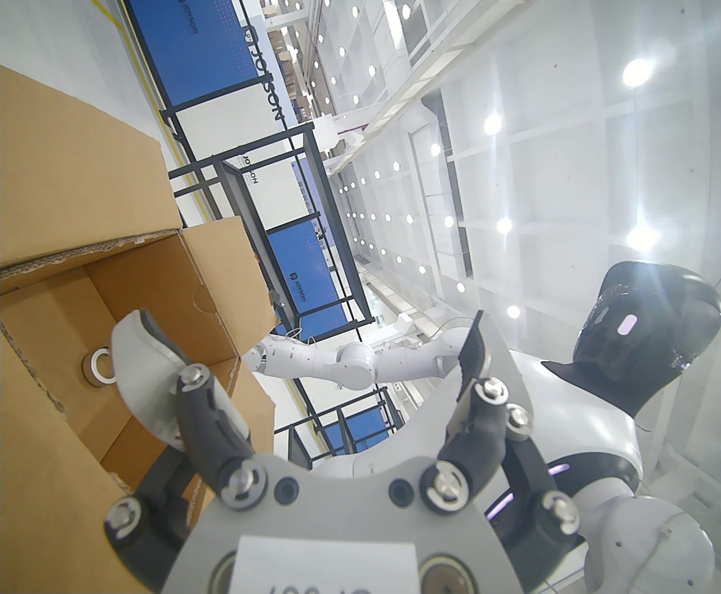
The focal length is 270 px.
* **the box @ (141, 265) observed depth (feet):** 1.3
* **the spot at (415, 134) behind the spot at (608, 490) (depth) (feet):** 18.3
* **the spot at (106, 259) camera distance (feet):** 1.3
* **dist the spot at (515, 21) to the box @ (141, 265) (feet):** 18.5
* **dist the spot at (415, 134) to the spot at (307, 365) (feet):** 21.8
